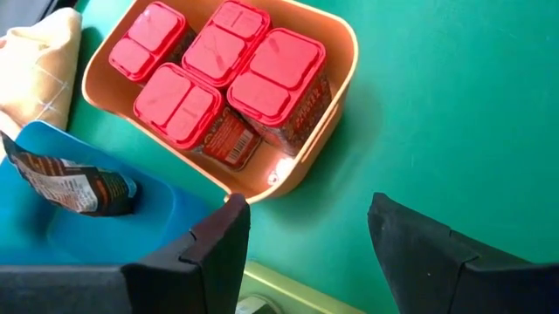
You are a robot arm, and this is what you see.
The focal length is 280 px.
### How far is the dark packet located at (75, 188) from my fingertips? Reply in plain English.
Straight-line range from the fingertips to the dark packet located at (75, 188): 8.7 inches.

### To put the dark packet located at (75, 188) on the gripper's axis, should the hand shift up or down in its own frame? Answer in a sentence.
For pointing at the dark packet located at (75, 188), the required vertical shift in gripper coordinates is down.

